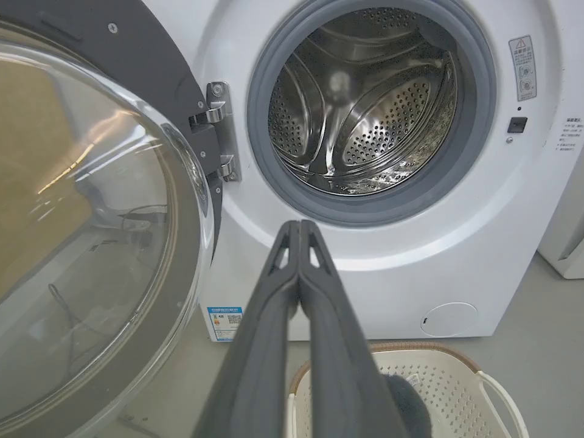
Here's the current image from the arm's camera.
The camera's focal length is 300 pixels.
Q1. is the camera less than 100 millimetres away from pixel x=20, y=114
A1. no

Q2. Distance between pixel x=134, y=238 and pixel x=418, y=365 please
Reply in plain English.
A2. approx 469 millimetres

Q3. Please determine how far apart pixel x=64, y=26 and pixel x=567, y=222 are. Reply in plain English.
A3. The distance is about 1035 millimetres.

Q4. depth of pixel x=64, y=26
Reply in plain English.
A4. Around 207 millimetres.

